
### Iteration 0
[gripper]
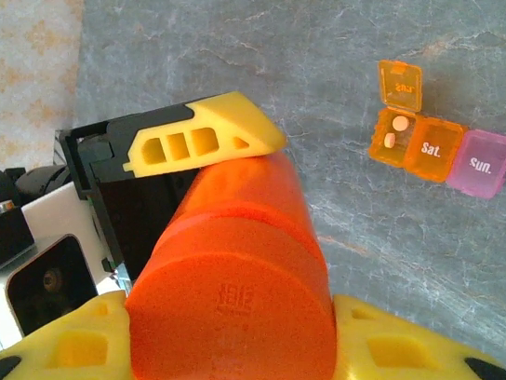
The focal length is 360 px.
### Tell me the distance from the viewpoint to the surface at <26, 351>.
6.4 centimetres


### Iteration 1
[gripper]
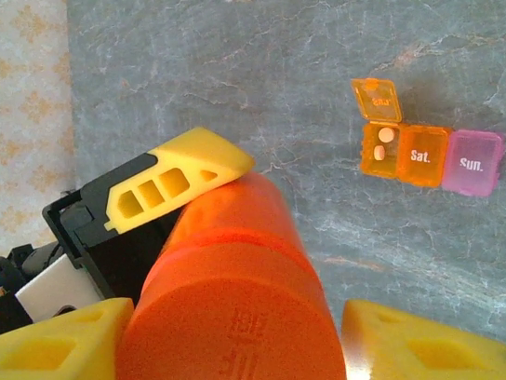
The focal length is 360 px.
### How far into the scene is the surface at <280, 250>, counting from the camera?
9.3 centimetres

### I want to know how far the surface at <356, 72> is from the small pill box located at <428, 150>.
8.6 centimetres

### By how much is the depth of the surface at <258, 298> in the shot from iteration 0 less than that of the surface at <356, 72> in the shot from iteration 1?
21.1 centimetres

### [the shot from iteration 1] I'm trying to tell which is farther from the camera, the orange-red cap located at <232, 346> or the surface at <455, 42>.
The surface at <455, 42>

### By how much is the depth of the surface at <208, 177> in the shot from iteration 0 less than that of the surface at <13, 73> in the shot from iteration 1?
47.8 centimetres

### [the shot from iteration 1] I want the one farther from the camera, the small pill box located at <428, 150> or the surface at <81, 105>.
The surface at <81, 105>

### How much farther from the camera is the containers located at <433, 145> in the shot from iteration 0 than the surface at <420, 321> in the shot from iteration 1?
16.8 centimetres

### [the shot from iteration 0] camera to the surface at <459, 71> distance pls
24.7 centimetres

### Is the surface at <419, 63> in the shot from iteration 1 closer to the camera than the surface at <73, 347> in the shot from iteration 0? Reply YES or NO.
NO

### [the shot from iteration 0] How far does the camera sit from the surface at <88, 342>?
6.9 centimetres

